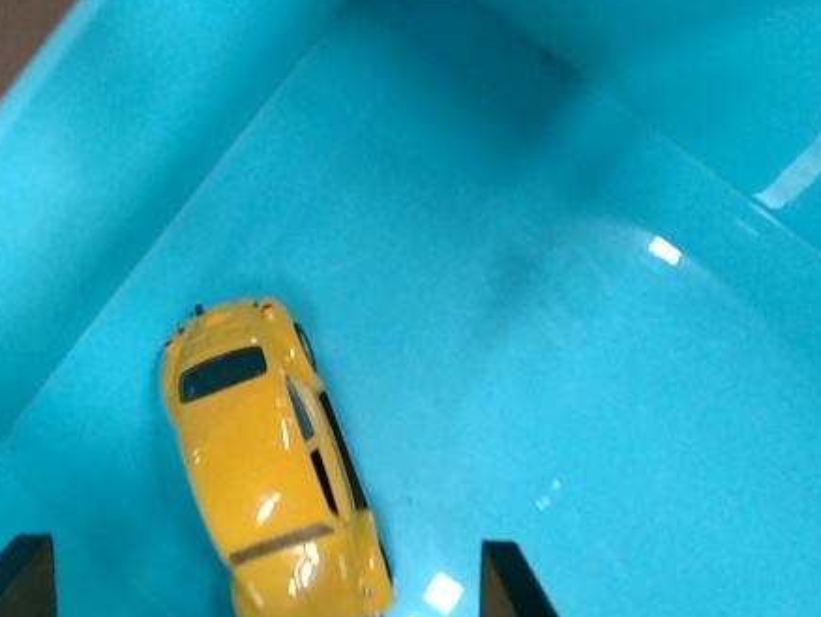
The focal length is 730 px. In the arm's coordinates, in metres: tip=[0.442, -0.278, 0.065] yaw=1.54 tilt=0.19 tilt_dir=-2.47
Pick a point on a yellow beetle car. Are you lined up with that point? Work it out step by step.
Yellow beetle car: pixel (289, 522)
Going straight down, the gripper lands at: (297, 511)
Gap right in the image ≈ -0.002 m
Gap up in the image ≈ -0.003 m
Image right, in the arm's axes = (cos(yaw), sin(yaw)) = (cos(1.54), sin(1.54)) = (0.031, 1.000)
Image up, in the arm's axes = (-sin(yaw), cos(yaw)) = (-1.000, 0.031)
Move = gap right · image right + gap up · image up = -0.002 · (0.031, 1.000) + (-0.003) · (-1.000, 0.031) = (0.003, -0.002) m
Target = tip + move = (0.442, -0.278) + (0.003, -0.002) = (0.445, -0.280) m
Distance to move = √(0.003² + (-0.002)²) = 0.004 m
Lined up (within 0.02 m)? 0.004 < 0.02, so yes
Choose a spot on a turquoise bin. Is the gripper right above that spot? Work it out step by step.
Turquoise bin: pixel (548, 119)
Going straight down, the gripper lands at: (297, 511)
Gap right in the image ≈ 0.076 m
Gap up in the image ≈ 0.115 m
Image right, in the arm's axes = (cos(yaw), sin(yaw)) = (cos(1.54), sin(1.54)) = (0.031, 1.000)
Image up, in the arm's axes = (-sin(yaw), cos(yaw)) = (-1.000, 0.031)
Move = gap right · image right + gap up · image up = 0.076 · (0.031, 1.000) + 0.115 · (-1.000, 0.031) = (-0.113, 0.080) m
Target = tip + move = (0.442, -0.278) + (-0.113, 0.080) = (0.329, -0.198) m
Distance to move = √((-0.113)² + 0.080²) = 0.138 m
Lined up (within 0.02 m)? 0.138 ≥ 0.02, so no
